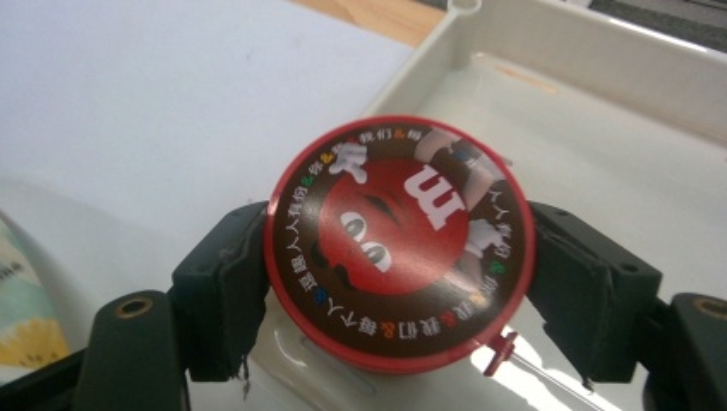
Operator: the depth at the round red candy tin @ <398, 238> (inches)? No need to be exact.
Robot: About 3 inches.
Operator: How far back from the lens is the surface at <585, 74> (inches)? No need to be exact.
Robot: About 7 inches.
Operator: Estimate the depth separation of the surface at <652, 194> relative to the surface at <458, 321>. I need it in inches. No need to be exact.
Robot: About 4 inches.
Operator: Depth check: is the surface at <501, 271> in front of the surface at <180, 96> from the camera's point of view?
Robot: Yes.
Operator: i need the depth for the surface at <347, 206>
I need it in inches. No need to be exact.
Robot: About 3 inches.
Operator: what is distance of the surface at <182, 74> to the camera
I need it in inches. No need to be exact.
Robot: About 9 inches.
